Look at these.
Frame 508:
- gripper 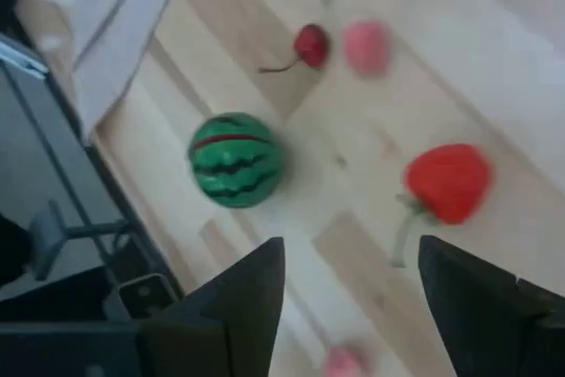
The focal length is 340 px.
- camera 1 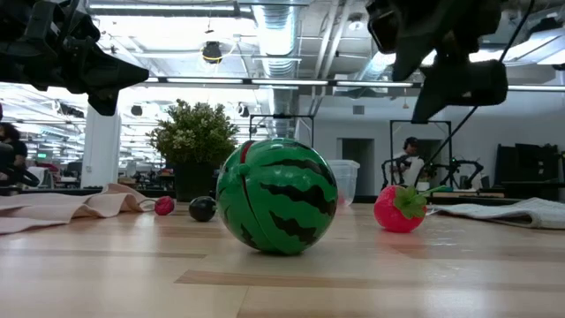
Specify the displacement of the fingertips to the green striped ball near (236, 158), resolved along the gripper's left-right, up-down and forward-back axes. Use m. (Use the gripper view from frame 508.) 0.059 m left, 0.004 m up, 0.095 m forward
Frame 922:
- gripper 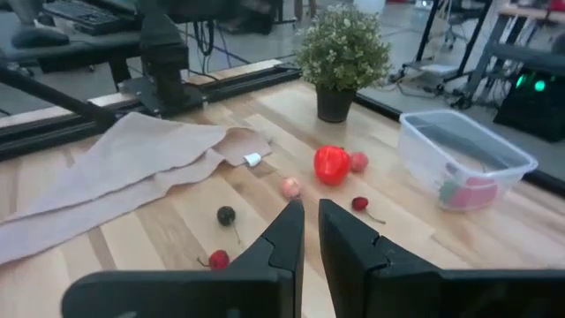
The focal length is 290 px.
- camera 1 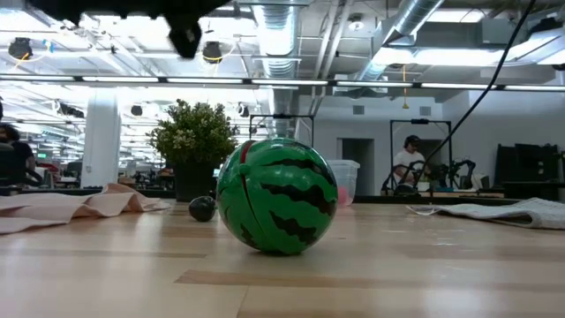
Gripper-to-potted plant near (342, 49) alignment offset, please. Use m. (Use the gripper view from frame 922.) 0.091 m right, 0.063 m up
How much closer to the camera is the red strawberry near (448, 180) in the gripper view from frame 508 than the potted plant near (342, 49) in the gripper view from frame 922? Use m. 0.323 m
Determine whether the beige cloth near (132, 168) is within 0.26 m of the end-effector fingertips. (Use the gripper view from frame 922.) no
